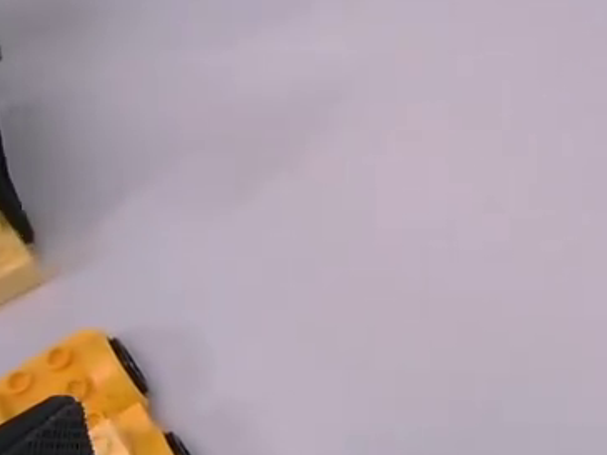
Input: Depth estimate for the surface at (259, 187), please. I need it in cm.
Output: 34.6 cm
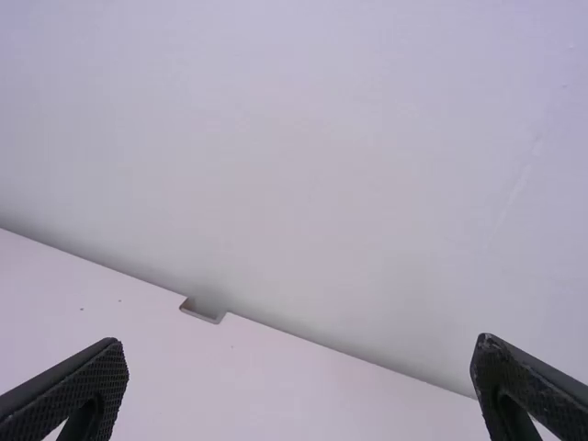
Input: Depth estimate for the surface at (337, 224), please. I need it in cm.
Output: 45.3 cm
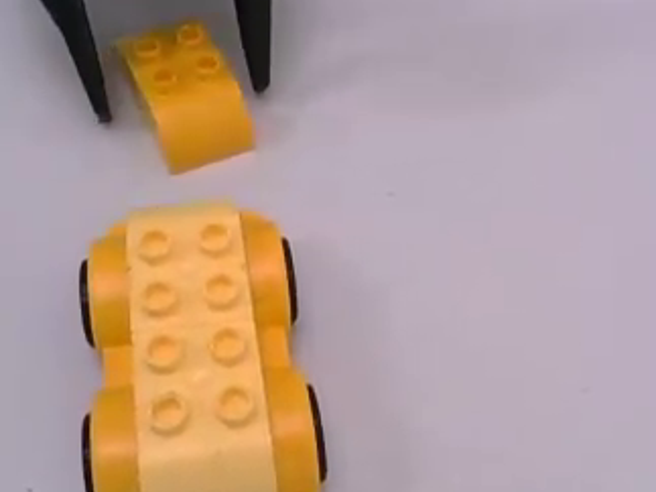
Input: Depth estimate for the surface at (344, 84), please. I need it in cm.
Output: 30.8 cm
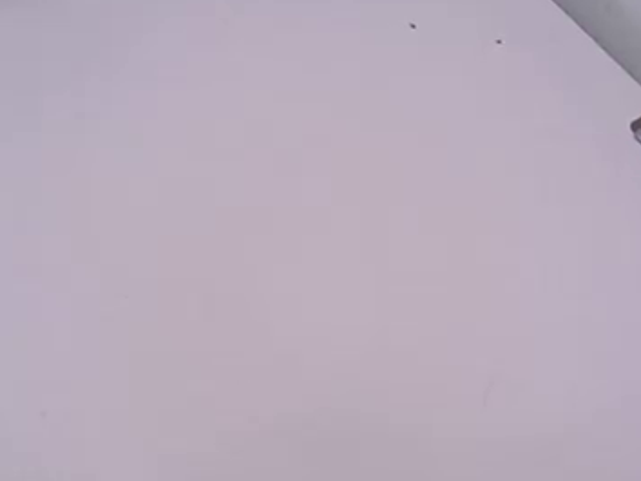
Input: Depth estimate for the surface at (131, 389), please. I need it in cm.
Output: 26.9 cm
